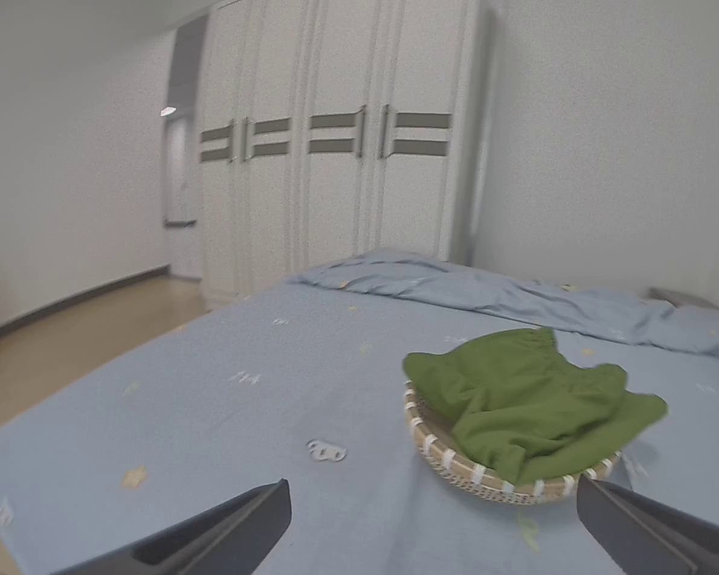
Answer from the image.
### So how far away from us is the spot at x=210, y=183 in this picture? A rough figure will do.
~1.9 m

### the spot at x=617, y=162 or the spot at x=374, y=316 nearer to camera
the spot at x=374, y=316

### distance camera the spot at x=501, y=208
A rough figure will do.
~1.7 m

